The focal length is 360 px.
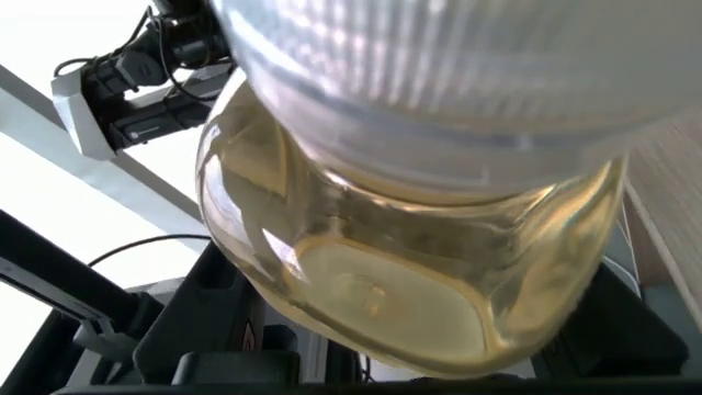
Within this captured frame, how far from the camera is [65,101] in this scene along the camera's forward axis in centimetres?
47.4

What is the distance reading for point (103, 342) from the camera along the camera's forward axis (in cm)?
29.8

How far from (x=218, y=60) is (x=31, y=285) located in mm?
315

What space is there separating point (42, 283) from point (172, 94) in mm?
304

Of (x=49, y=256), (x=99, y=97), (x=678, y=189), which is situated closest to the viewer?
(x=49, y=256)

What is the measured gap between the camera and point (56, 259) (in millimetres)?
260

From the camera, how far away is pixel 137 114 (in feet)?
1.62

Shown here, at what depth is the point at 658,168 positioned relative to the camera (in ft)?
1.25

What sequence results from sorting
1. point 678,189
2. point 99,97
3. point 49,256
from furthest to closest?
point 99,97 → point 678,189 → point 49,256

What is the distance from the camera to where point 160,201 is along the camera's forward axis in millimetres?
1383

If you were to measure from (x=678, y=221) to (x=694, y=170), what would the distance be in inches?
2.60

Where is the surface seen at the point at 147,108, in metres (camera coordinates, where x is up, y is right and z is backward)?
(0.122, -0.277, -0.489)

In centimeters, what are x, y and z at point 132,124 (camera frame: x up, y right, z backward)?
(10.2, -30.5, -50.0)

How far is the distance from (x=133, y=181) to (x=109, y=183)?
0.08 meters

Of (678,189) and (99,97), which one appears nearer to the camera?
(678,189)

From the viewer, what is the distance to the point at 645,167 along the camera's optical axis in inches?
15.38

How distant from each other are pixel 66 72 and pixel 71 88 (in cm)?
3.5

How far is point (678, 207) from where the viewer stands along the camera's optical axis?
0.35 meters

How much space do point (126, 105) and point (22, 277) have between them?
32.3 cm

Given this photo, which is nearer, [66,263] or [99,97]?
[66,263]

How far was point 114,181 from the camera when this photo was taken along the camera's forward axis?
1310mm

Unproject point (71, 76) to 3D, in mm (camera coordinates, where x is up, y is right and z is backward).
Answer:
(162, -371, -474)
